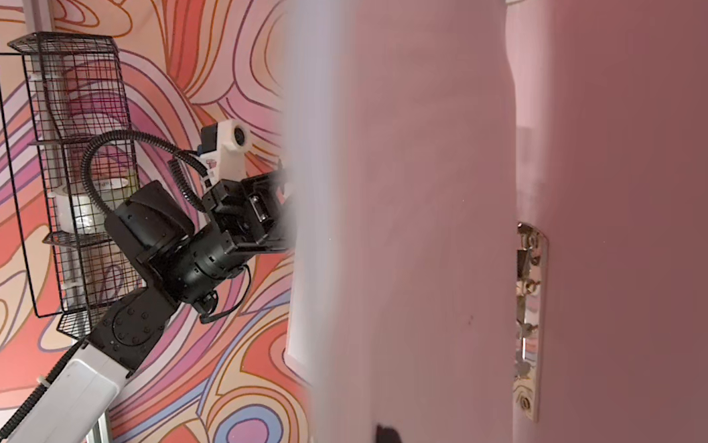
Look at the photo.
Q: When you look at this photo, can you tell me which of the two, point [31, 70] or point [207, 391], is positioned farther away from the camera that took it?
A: point [207, 391]
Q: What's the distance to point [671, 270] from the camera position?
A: ~6.2 in
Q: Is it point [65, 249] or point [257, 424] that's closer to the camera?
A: point [65, 249]
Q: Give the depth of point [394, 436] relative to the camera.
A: ~3.6 in
